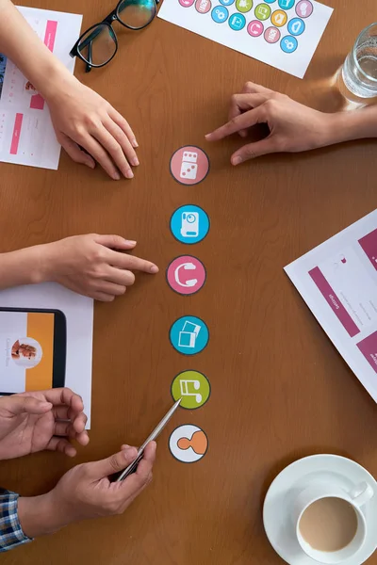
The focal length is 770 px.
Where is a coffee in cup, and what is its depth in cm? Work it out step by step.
Position in the image: (329, 524)
Edge pixels: (301, 534), (356, 514)
Size in the image = sqrt((356 - 301)**2 + (534 - 514)**2) = 59 px
Physical size ~ 7.1 cm
Distance = focal length * physical size / size in the image = 770 * 7.1 / 59 = 92.7 cm
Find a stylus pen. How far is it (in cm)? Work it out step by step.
Position in the image: (147, 441)
Edge pixels: (117, 481), (181, 398)
Size in the image = sqrt((181 - 117)**2 + (481 - 398)**2) = 105 px
Physical size ~ 13.1 cm
Distance = focal length * physical size / size in the image = 770 * 13.1 / 105 = 96.1 cm
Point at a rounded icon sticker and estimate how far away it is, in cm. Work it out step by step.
Position in the image: (186, 275)
Edge pixels: (166, 273), (205, 276)
Size in the image = sqrt((205 - 166)**2 + (276 - 273)**2) = 39 px
Physical size ~ 5.1 cm
Distance = focal length * physical size / size in the image = 770 * 5.1 / 39 = 100.7 cm
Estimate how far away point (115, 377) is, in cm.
97.5
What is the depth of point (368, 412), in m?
0.98
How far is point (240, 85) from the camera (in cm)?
100.5
